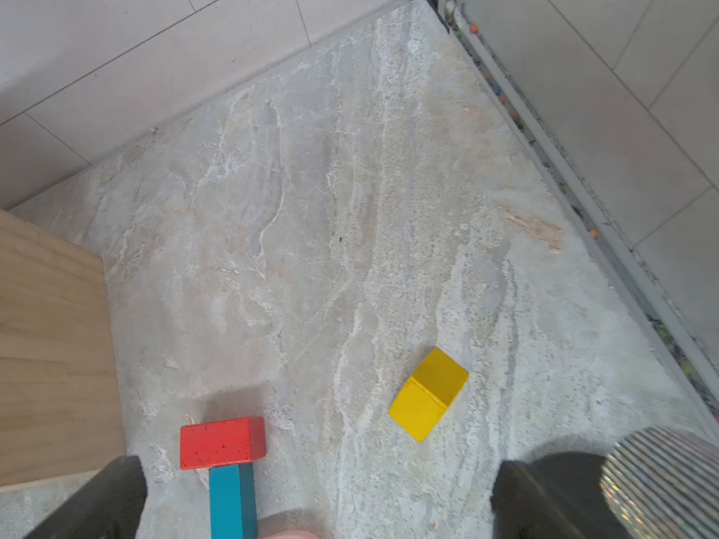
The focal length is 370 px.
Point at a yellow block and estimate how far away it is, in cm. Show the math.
Position in the image: (437, 380)
Edge pixels: (402, 427), (453, 360)
Span in the image = sqrt((453 - 402)^2 + (427 - 360)^2) = 84 px
Physical span: about 5.8 cm
Distance = focal length * physical span / span in the image = 370 * 5.8 / 84 = 25.5 cm
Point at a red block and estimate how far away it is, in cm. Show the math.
Position in the image: (228, 442)
Edge pixels: (180, 448), (264, 438)
Span in the image = sqrt((264 - 180)^2 + (448 - 438)^2) = 85 px
Physical span: about 6.4 cm
Distance = focal length * physical span / span in the image = 370 * 6.4 / 85 = 27.9 cm
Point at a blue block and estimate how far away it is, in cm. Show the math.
Position in the image: (231, 485)
Edge pixels: (210, 508), (255, 506)
Span in the image = sqrt((255 - 210)^2 + (508 - 506)^2) = 45 px
Physical span: about 3.2 cm
Distance = focal length * physical span / span in the image = 370 * 3.2 / 45 = 26.3 cm
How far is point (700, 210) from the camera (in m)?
0.23
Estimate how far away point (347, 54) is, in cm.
39.7
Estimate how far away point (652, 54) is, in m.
0.22
